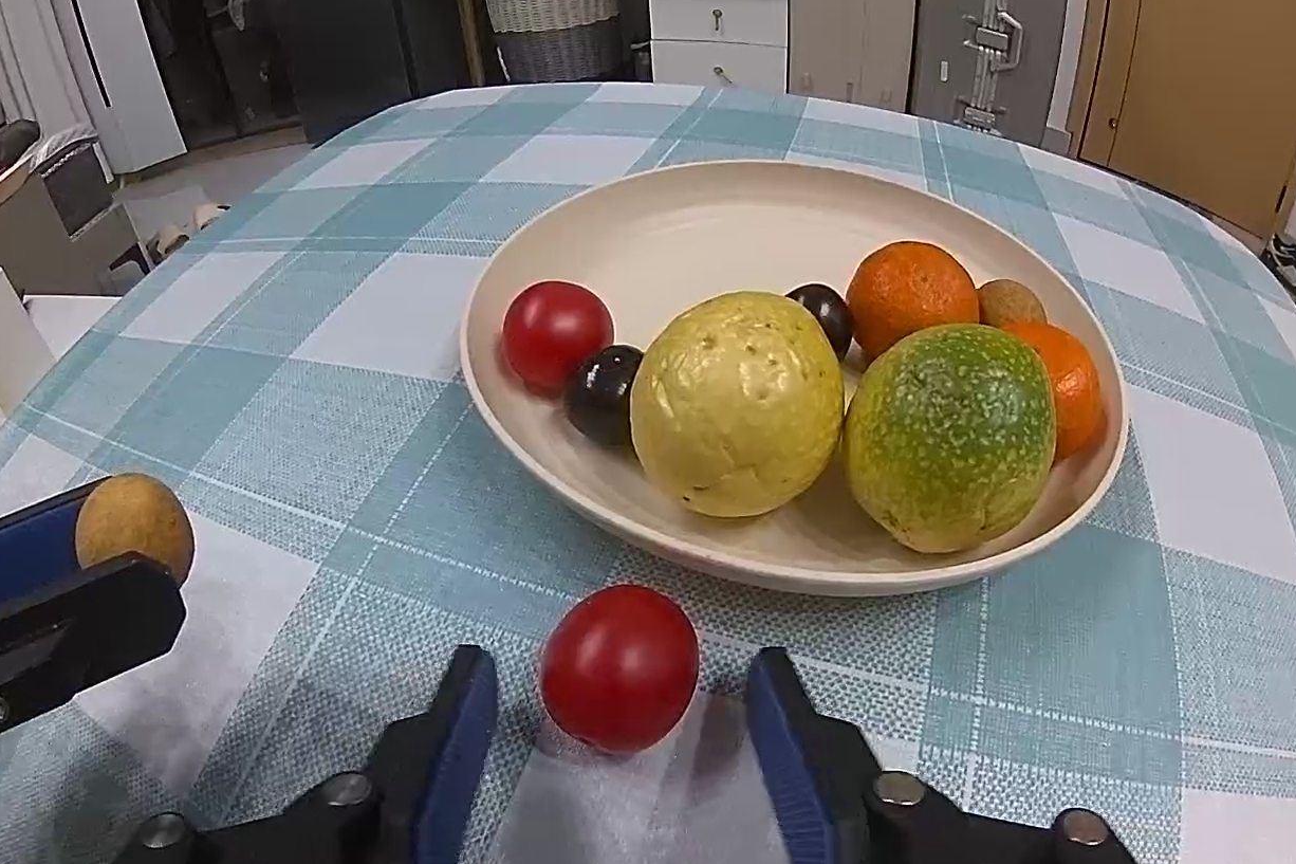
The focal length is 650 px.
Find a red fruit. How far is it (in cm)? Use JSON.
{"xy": [618, 667], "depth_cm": 10.9}
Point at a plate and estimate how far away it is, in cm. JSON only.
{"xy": [642, 241], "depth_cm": 22.8}
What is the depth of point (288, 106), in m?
1.78
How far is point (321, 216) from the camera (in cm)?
30.5
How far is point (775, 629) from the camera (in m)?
0.14
